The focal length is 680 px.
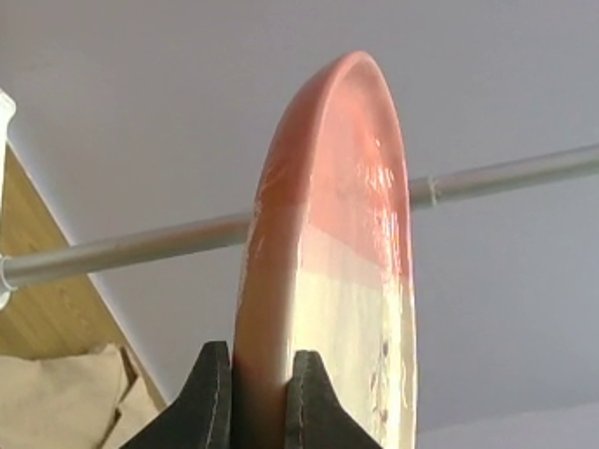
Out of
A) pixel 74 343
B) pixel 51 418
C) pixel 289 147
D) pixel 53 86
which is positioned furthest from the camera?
pixel 74 343

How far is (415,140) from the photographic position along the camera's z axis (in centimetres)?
69.6

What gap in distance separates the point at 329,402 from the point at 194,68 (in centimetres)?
57.2

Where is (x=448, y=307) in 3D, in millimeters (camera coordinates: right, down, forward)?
(186, 104, 848)

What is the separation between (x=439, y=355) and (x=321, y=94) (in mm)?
793

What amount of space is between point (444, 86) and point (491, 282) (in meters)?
0.28

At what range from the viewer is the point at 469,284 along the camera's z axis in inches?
32.47

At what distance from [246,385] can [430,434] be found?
37.86 inches

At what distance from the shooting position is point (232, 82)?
0.65 meters

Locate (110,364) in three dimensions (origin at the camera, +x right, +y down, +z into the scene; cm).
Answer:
(-19.2, 14.3, 68.4)

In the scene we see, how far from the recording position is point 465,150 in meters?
0.70

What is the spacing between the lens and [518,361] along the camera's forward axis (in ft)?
3.02

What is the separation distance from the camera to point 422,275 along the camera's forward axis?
0.81 m

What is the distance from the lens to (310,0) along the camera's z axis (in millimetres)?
609

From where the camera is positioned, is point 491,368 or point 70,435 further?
point 491,368

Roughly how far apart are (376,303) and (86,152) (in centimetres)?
51.7

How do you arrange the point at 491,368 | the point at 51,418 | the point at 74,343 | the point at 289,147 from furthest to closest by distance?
the point at 491,368
the point at 74,343
the point at 51,418
the point at 289,147

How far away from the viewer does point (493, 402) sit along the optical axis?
979mm

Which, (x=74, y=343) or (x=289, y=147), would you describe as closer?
(x=289, y=147)

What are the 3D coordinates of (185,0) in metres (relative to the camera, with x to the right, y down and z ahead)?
(-0.098, -0.192, 0.605)

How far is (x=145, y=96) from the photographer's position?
0.66 metres

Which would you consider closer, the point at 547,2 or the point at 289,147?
the point at 289,147

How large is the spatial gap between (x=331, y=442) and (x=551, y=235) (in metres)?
0.74
